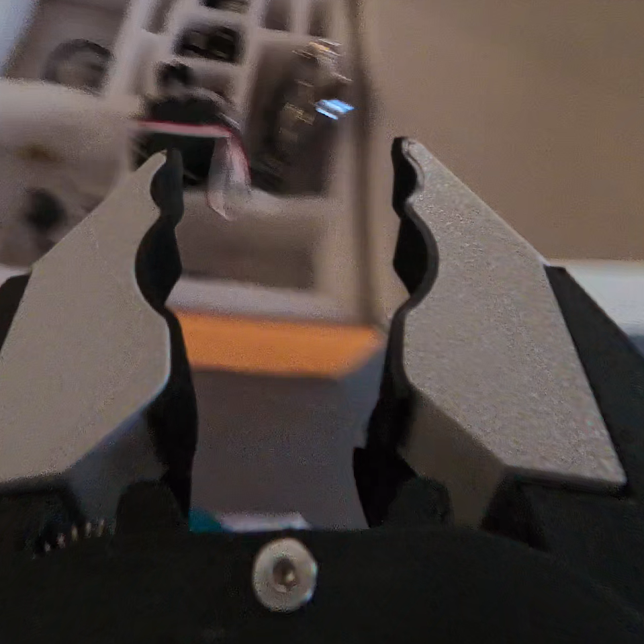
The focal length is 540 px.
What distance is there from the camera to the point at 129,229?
0.098 m

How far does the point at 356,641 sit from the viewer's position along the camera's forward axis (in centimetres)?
5.4

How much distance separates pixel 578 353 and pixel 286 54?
0.379m

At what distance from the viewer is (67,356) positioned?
7.8 centimetres

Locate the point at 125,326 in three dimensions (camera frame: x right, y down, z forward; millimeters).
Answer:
(-30, 0, 82)

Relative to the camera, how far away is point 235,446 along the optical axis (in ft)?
1.135

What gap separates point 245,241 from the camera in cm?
34.8

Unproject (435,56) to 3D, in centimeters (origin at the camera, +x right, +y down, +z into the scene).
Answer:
(8.7, -20.7, 38.7)

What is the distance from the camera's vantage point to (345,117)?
363 millimetres

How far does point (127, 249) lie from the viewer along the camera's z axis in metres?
0.095

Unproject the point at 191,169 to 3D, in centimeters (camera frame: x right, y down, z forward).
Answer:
(-7.9, -9.3, 30.6)

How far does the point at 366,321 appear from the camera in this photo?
0.318 m

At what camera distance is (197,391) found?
35.1 centimetres
